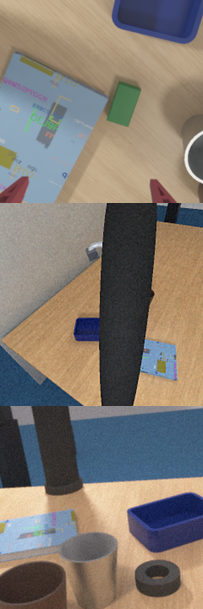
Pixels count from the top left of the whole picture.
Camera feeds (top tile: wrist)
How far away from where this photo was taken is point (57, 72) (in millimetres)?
399

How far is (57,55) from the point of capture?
394mm

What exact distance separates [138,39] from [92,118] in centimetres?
12.1

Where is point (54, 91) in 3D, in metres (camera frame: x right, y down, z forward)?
(-0.062, -0.014, 0.393)

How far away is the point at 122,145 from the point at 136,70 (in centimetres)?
11.0

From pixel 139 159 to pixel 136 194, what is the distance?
59mm

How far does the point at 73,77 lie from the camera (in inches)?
15.76

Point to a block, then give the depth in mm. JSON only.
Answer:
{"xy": [123, 104], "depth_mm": 388}

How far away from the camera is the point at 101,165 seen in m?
0.43

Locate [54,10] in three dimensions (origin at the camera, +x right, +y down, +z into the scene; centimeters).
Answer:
(-5.9, -11.7, 37.8)

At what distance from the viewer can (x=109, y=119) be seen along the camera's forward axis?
0.40 m

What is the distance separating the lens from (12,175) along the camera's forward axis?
1.419 ft

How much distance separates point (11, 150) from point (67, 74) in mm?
135

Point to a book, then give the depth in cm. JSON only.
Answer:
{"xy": [35, 130], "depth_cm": 41.0}

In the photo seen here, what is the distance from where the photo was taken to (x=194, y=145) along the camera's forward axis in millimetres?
412

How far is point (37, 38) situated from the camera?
38.9cm
